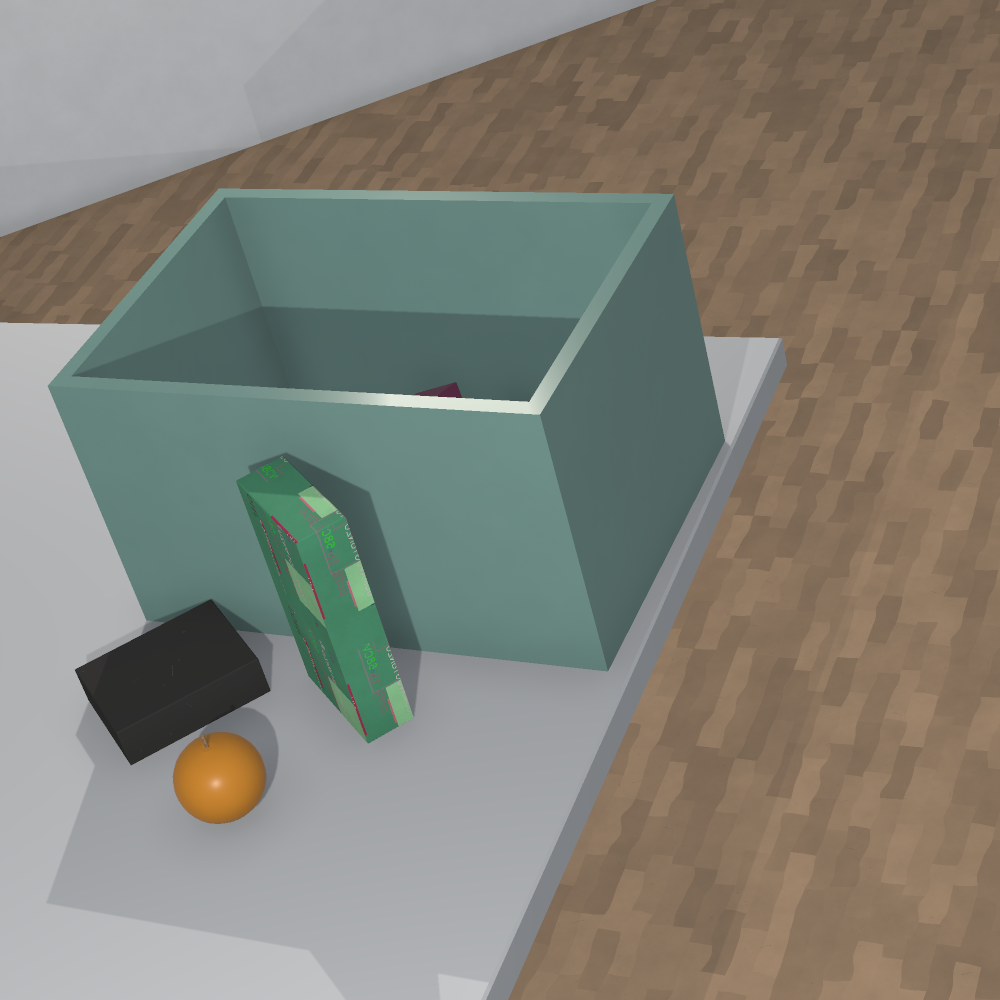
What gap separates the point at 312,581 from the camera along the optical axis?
1465 mm

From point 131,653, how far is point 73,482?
11.70 inches

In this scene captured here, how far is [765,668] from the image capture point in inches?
103.99

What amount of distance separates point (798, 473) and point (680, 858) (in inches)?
26.21

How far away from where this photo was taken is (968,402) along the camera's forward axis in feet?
9.693

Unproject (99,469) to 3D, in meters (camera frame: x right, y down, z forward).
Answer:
(-0.287, -0.022, 1.625)

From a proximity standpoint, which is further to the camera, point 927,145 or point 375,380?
point 927,145

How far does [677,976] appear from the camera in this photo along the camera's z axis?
2.309 m

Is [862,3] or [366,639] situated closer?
[366,639]

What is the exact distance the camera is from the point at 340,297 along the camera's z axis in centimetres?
177.3

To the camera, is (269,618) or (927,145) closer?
(269,618)

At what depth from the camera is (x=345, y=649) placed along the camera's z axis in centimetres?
150.4

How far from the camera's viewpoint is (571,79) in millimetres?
3933

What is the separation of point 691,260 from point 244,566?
185.5 cm

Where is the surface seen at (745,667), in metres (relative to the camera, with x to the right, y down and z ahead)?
(0.287, 0.196, 2.651)

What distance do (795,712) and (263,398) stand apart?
1.209 metres

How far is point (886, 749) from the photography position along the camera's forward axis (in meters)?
2.494
